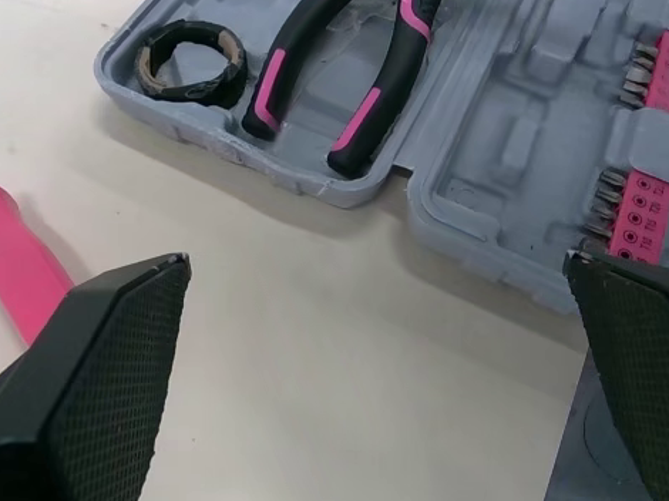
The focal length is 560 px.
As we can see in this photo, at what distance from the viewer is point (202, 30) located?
23.3 cm

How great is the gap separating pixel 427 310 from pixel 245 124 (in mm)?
99

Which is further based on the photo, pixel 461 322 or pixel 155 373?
pixel 461 322

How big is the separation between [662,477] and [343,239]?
152 millimetres

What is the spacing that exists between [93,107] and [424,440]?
189 mm

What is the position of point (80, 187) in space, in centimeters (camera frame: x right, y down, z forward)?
(-10.2, -2.5, 22.3)

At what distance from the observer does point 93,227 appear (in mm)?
217

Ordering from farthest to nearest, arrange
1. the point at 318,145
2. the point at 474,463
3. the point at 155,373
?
the point at 318,145 > the point at 474,463 > the point at 155,373

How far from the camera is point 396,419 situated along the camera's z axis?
19.2 cm

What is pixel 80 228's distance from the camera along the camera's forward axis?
0.216 metres

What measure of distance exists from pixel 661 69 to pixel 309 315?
0.595 ft

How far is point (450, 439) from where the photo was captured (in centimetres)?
19.0

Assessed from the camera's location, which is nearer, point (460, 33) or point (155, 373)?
point (155, 373)

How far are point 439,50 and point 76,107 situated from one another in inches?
6.23

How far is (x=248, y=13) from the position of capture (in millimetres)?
248

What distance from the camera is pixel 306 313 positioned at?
0.675 feet

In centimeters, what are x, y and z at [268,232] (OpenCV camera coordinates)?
(-2.6, -0.7, 21.8)

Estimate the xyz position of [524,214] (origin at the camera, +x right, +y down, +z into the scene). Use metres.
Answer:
(0.072, -0.014, 0.214)

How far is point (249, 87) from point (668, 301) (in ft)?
0.633

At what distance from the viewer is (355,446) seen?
188mm

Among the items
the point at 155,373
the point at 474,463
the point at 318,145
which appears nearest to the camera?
the point at 155,373

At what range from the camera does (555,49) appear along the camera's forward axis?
0.239 meters

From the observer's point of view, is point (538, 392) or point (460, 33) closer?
point (538, 392)
